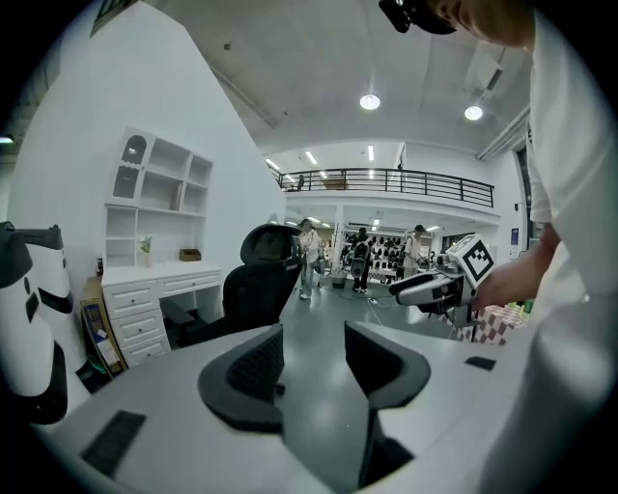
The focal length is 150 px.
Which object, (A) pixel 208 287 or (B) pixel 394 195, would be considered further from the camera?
(B) pixel 394 195

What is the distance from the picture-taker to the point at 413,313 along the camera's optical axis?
2.228 meters

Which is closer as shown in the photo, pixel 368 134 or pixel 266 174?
pixel 266 174

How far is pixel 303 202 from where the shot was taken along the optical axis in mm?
5288

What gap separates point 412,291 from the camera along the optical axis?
216 millimetres

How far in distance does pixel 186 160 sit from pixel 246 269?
1588mm

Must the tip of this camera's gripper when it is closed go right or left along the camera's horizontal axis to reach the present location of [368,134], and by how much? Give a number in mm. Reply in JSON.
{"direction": "right", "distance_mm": 2176}

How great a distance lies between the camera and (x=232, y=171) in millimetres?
1739

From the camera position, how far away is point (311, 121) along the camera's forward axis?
15.360 feet

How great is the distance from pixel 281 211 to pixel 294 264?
288.3 cm

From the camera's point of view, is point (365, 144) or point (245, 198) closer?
point (245, 198)

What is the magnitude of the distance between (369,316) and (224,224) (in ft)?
8.376

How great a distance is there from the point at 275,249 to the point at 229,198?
164.6 centimetres

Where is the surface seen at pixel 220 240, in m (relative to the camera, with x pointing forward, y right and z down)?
(1.681, -1.156, -0.080)

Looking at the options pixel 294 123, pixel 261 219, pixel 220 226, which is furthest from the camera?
pixel 294 123

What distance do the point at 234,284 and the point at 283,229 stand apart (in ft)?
0.904

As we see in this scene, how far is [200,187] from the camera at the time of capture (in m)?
1.337

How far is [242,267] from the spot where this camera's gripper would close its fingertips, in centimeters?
38.3

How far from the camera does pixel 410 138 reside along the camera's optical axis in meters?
3.867

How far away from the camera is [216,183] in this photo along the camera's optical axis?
1521mm

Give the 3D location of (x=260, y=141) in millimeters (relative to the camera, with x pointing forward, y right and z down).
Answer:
(6092, -2539, -5276)

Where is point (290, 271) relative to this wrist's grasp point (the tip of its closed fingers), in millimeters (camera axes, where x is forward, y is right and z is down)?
(548, -105, 60)

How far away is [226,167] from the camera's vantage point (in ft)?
5.331

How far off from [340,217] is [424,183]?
3.092 meters

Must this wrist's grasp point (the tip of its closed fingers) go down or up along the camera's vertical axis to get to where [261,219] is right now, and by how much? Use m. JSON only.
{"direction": "up", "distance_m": 0.554}

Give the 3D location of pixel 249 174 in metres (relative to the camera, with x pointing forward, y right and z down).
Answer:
(2.098, -0.992, -1.176)

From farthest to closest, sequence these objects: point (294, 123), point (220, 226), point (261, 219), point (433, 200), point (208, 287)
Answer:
point (294, 123) → point (433, 200) → point (261, 219) → point (220, 226) → point (208, 287)
